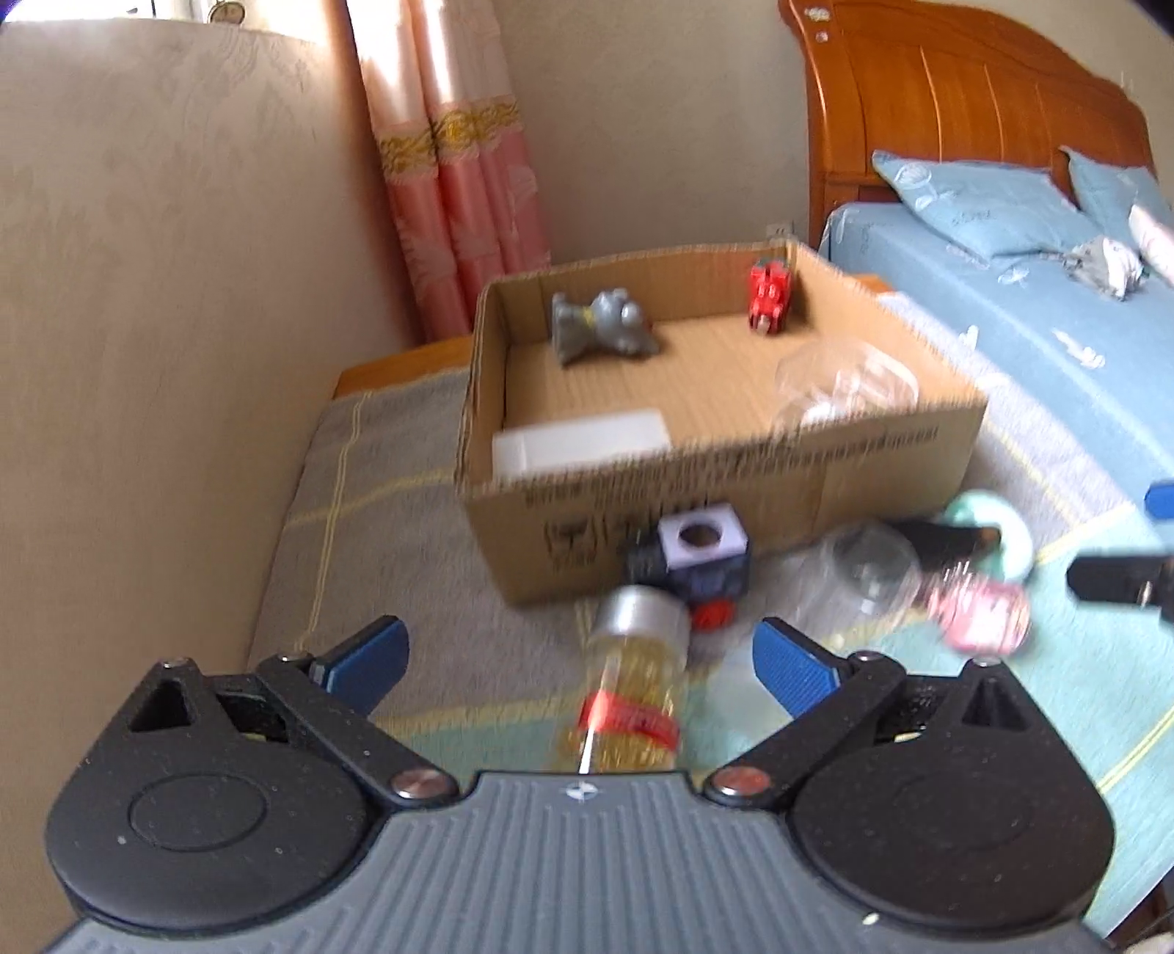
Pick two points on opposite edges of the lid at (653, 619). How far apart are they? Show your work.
True size ≈ 3.7 cm
Edge pixels: (597, 610), (690, 625)
Size in the image = sqrt((690 - 597)^2 + (625 - 610)^2) = 94 px
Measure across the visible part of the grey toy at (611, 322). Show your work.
True size ≈ 6.5 cm
Edge pixels: (553, 330), (644, 319)
Size in the image = sqrt((644 - 553)^2 + (330 - 319)^2) = 92 px
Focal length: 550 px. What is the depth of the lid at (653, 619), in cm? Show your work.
Depth = focal length * true size / size in the image = 550 * 3.7 / 94 = 21.6 cm
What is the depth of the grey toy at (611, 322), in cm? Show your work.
Depth = focal length * true size / size in the image = 550 * 6.5 / 92 = 38.9 cm
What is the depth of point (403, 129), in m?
0.518
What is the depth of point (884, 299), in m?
0.459
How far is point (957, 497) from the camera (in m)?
0.247
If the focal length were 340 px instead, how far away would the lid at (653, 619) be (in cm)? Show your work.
Depth = focal length * true size / size in the image = 340 * 3.7 / 94 = 13.4 cm
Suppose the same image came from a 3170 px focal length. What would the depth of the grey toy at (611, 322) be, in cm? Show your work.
Depth = focal length * true size / size in the image = 3170 * 6.5 / 92 = 224.0 cm
